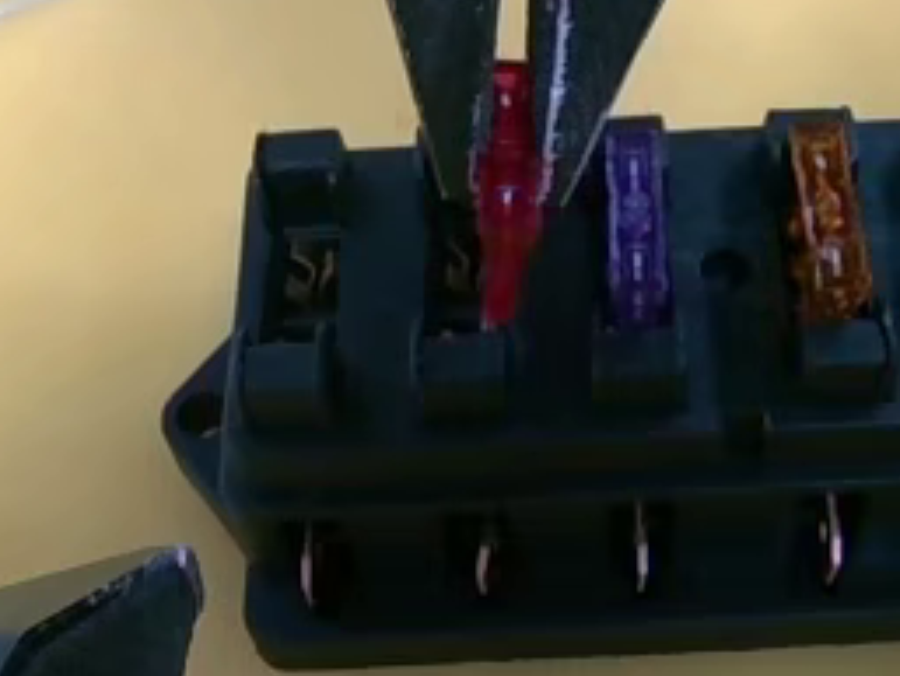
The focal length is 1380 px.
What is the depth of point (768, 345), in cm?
12.3
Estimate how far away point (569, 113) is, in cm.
11.0
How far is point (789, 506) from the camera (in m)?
0.13
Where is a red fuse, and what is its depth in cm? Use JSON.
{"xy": [506, 194], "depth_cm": 11.5}
